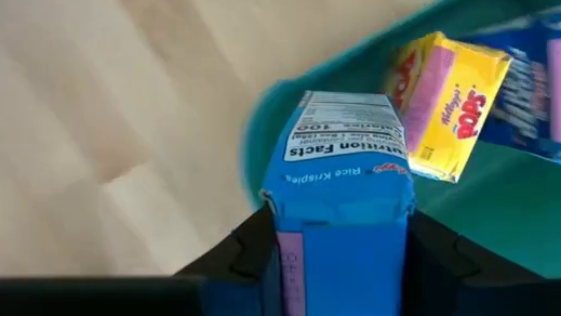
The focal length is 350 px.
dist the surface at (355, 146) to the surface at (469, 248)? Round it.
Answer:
approx. 4 cm
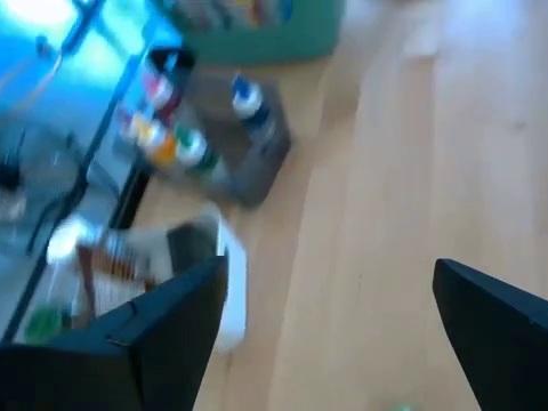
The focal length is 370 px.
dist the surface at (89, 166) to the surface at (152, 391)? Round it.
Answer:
approx. 184 cm
